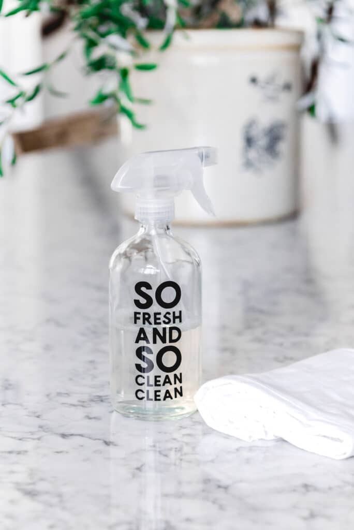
Input: what's the gap in depth from the bottle neck seen at (155, 227) to the white ceramic pot seen at (225, 118)
Output: 0.57 m
Input: As seen in the photo, which lies farther from the camera: the spray bottle seen at (156, 289) or the surface at (316, 318)?
Output: the surface at (316, 318)
Input: What's the camera's distance to the white spray nozzle?
Output: 1.04 m
Input: If I'm looking through this camera, how far away is the surface at (25, 260)?
Output: 1.59 m
